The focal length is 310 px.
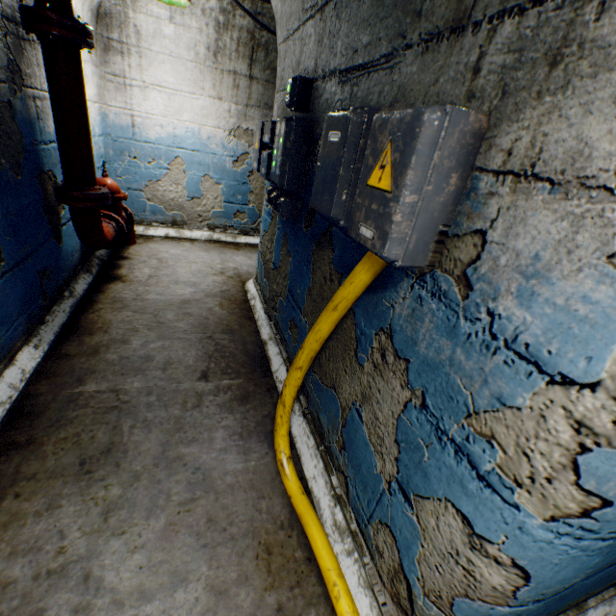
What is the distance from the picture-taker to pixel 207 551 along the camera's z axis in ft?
4.29

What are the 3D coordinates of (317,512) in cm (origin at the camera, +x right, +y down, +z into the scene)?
(4, 100, 150)

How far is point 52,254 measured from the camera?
2424mm

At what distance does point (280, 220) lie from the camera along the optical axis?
252 centimetres

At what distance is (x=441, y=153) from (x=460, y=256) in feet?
0.87

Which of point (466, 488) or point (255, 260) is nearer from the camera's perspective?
point (466, 488)

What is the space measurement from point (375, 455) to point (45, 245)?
2702 millimetres

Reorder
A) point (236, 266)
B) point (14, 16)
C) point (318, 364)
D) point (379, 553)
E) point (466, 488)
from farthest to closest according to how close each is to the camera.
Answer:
point (236, 266) > point (14, 16) > point (318, 364) > point (379, 553) > point (466, 488)

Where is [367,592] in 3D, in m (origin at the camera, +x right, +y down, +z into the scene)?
(0.23, 1.10, 1.19)

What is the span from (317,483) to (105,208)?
129 inches

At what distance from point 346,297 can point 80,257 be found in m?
3.06

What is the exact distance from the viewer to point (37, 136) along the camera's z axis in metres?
2.17

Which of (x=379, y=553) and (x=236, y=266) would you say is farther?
(x=236, y=266)

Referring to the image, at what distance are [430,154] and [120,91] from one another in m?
4.62

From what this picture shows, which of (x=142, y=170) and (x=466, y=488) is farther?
(x=142, y=170)

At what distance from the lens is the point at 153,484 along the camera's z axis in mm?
1511

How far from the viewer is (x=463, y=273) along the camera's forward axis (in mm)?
818

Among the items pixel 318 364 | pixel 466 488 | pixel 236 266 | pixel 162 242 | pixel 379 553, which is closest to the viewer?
pixel 466 488

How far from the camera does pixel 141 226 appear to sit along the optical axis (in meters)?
4.56

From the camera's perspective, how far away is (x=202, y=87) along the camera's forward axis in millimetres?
4016

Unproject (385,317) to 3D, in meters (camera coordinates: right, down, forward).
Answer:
(0.29, 0.03, 1.15)

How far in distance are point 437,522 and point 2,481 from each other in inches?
72.8

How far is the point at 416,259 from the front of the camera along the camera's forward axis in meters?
0.88
